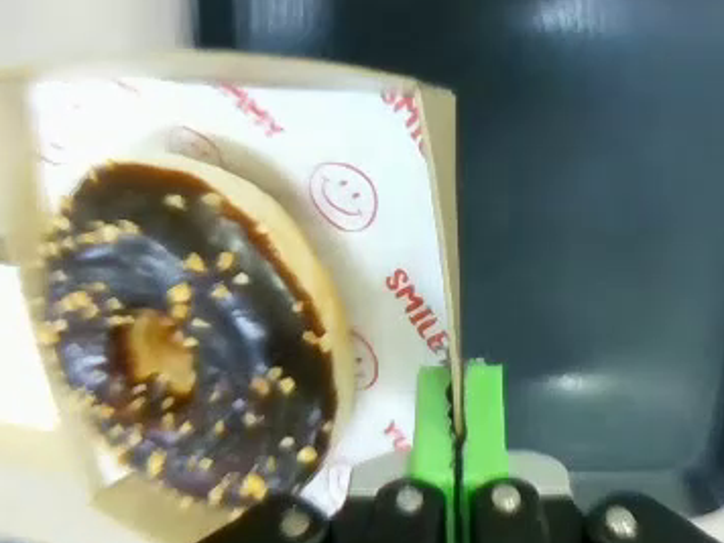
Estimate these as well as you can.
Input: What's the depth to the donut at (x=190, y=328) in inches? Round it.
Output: The depth of the donut at (x=190, y=328) is 6 inches.
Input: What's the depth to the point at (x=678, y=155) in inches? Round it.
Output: The depth of the point at (x=678, y=155) is 12 inches.
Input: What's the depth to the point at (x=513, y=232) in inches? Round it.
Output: The depth of the point at (x=513, y=232) is 14 inches.
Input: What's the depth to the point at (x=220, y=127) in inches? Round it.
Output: The depth of the point at (x=220, y=127) is 6 inches.
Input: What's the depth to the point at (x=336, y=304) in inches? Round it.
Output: The depth of the point at (x=336, y=304) is 7 inches.
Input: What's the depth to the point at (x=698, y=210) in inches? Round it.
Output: The depth of the point at (x=698, y=210) is 13 inches.
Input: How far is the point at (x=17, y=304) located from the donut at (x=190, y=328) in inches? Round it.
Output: The point at (x=17, y=304) and the donut at (x=190, y=328) sit about 12 inches from each other.
